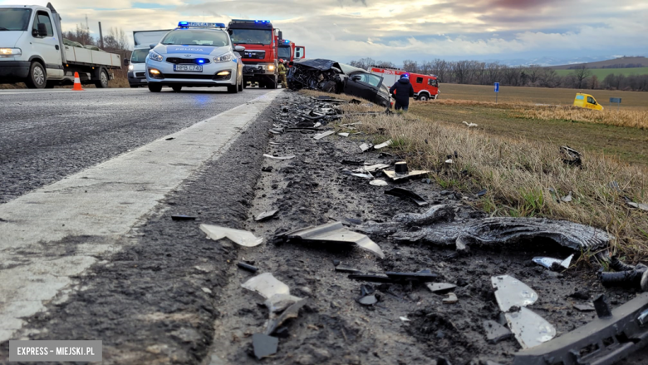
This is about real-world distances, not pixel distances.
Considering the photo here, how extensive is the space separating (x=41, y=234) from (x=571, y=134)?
1960cm

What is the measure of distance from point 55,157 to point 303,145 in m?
2.08

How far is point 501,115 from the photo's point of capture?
2892 centimetres

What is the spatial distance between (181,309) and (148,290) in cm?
12

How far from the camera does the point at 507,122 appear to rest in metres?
22.7

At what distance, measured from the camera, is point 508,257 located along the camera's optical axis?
1762mm

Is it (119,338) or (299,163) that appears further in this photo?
(299,163)

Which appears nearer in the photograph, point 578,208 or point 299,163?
point 578,208

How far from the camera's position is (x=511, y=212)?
2260 millimetres

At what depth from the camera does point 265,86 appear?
2417cm

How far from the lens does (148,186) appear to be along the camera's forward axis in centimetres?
217

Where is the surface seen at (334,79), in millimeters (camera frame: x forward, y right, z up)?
(18062, 406, 4026)

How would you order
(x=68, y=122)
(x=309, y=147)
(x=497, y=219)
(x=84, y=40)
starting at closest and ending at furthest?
(x=497, y=219), (x=309, y=147), (x=68, y=122), (x=84, y=40)

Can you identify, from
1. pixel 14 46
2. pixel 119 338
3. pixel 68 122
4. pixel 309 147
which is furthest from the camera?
pixel 14 46

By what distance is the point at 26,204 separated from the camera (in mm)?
1796

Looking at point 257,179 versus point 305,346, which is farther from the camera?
point 257,179

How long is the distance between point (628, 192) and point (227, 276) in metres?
2.39

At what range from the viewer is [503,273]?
63.9 inches

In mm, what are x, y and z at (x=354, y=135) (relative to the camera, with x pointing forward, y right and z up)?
(5176, 340, 521)

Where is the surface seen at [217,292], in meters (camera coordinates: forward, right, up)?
(1.25, -0.29, -0.30)

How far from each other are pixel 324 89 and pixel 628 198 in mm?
15988

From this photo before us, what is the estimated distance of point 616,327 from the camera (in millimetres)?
1145

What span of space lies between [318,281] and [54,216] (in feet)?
3.23
